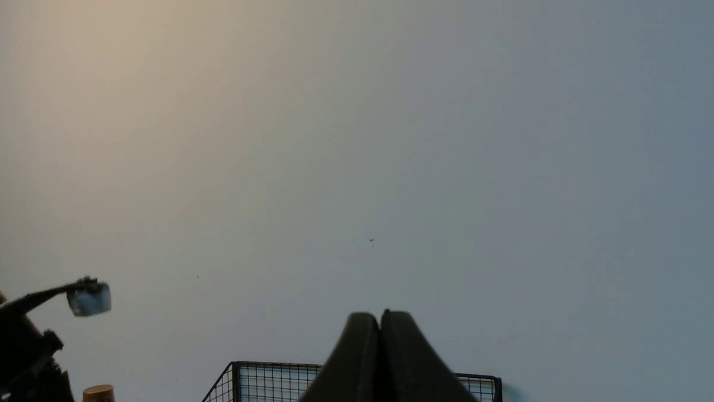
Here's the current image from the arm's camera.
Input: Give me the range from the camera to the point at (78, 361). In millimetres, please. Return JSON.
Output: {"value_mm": 847}
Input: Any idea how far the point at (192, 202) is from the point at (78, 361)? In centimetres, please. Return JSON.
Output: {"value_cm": 34.2}
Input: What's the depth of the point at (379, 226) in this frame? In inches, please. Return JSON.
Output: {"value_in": 25.2}
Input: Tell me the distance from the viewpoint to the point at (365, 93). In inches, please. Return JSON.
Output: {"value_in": 25.1}
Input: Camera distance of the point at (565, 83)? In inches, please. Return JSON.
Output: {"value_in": 21.8}
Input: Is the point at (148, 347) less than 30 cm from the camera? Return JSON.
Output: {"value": false}
